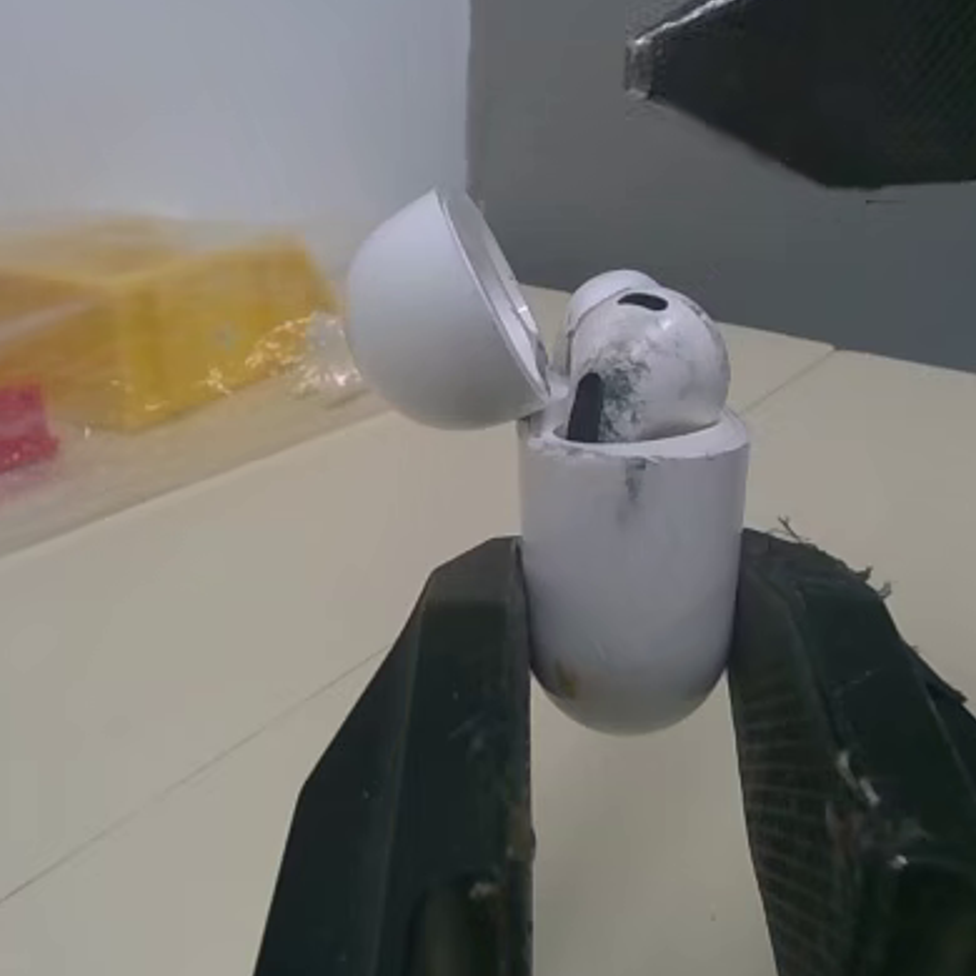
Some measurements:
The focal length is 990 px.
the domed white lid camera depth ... 3 inches
